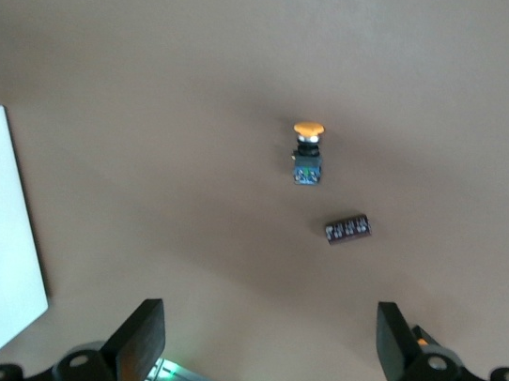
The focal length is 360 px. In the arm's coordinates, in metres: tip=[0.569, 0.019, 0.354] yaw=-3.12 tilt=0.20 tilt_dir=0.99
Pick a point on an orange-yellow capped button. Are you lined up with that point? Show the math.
Orange-yellow capped button: pixel (308, 150)
Where the gripper would land: (315, 154)
Gap right in the image ~ -0.010 m
Gap up in the image ~ 0.006 m
Image right, in the arm's axes = (cos(yaw), sin(yaw)) = (cos(-3.12), sin(-3.12)) = (-1.000, -0.022)
Image up, in the arm's axes = (-sin(yaw), cos(yaw)) = (0.022, -1.000)
Move = gap right * image right + gap up * image up = -0.010 * (-1.000, -0.022) + 0.006 * (0.022, -1.000) = (0.010, -0.006) m
New position = tip + move = (0.569, 0.019) + (0.010, -0.006) = (0.579, 0.013) m
Length of the move = sqrt(0.010**2 + (-0.006)**2) = 0.012 m
Lined up (within 0.02 m)? 0.012 < 0.02, so yes
